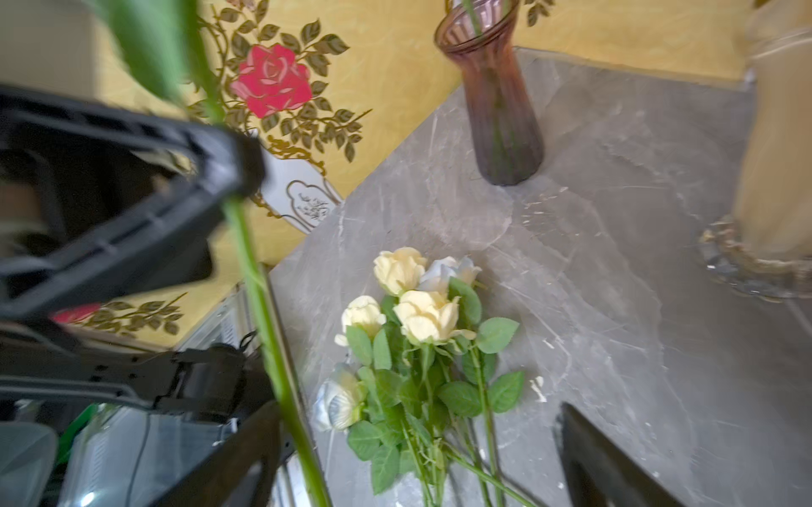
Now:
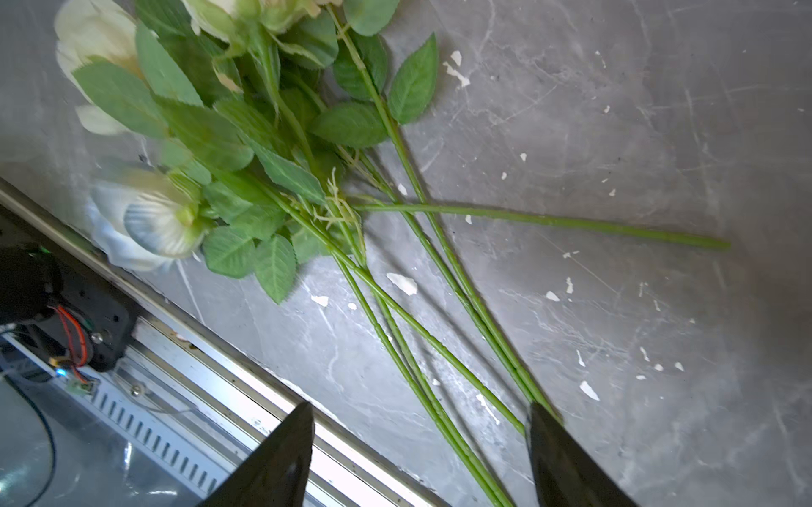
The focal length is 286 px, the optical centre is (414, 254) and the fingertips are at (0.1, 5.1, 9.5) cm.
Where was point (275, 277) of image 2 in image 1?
[381, 474]
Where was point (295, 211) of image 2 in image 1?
[410, 439]
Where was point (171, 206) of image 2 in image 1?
[351, 402]
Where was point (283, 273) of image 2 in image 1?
[386, 474]
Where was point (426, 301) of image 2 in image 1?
out of view
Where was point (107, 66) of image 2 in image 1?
[360, 328]
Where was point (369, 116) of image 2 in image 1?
[473, 395]
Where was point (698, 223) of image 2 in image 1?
out of view
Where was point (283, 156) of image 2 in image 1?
[416, 411]
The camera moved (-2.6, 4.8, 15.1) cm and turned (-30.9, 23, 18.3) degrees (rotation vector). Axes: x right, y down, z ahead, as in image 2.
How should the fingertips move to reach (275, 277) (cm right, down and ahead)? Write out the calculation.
Match in image 1: (381, 474)
Lens distortion: small, but non-square pixels can throw off triangulation
Depth by eye ≈ 22.6 cm
Right of the camera = (x - centre x) × depth / focal length = (275 - 414) × 22.6 / 286 = -11.0 cm
Down from the camera = (y - centre y) × depth / focal length = (277 - 254) × 22.6 / 286 = 1.8 cm
From the fingertips = (right, down, depth) - fingertips = (-11.0, 1.8, 22.6) - (0.1, 5.1, 9.5) = (-11.1, -3.3, 13.1) cm
Would the fingertips close on that exact spot? no
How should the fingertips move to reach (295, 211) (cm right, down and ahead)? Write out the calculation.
Match in image 1: (410, 439)
Lens distortion: small, but non-square pixels can throw off triangulation
Depth by eye ≈ 19.8 cm
Right of the camera ≈ -8.3 cm
Down from the camera ≈ -2.8 cm
From the fingertips = (right, down, depth) - fingertips = (-8.3, -2.8, 19.8) - (0.1, 5.1, 9.5) = (-8.4, -7.9, 10.3) cm
Would the fingertips close on that exact spot? no
